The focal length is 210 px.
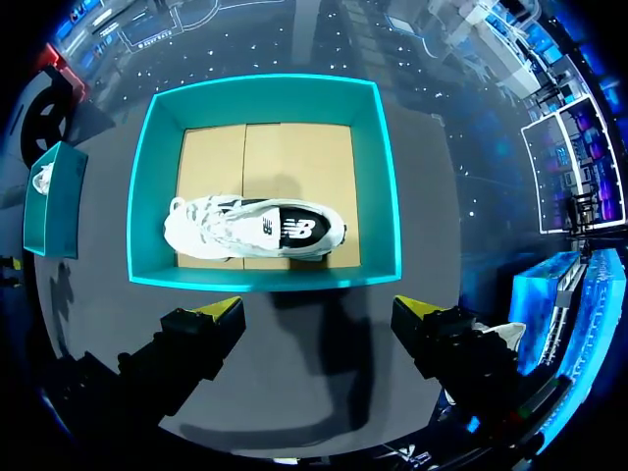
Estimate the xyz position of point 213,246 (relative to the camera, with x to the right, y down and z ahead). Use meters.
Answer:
(-0.147, 0.029, 0.266)

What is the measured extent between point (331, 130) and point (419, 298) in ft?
1.321

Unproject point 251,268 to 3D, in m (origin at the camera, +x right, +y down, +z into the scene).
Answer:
(-0.118, 0.074, 0.350)

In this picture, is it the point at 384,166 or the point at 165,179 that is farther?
the point at 165,179

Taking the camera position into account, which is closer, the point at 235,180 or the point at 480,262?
the point at 235,180

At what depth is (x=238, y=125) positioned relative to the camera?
1.189 feet

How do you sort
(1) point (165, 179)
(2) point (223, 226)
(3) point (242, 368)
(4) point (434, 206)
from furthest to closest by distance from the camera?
(4) point (434, 206)
(3) point (242, 368)
(1) point (165, 179)
(2) point (223, 226)

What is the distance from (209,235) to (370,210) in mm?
246

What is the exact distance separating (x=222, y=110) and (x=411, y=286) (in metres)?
0.507

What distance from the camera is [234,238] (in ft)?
0.868

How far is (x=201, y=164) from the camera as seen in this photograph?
34.8 centimetres

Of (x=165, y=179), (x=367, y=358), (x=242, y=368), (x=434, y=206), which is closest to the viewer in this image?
(x=165, y=179)

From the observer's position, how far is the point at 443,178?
432 mm

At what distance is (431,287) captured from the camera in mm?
402

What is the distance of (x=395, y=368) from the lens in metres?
0.374

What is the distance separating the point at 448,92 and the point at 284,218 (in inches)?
35.70

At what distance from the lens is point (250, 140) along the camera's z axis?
0.365 m

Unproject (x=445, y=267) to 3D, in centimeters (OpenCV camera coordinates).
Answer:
(29.6, 9.5, 41.3)

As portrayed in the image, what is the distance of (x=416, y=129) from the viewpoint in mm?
434

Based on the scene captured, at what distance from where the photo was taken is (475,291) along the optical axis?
118.2 centimetres

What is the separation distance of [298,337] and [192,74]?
2.212ft

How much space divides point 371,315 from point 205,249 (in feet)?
1.056

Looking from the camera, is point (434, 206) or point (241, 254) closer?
point (241, 254)
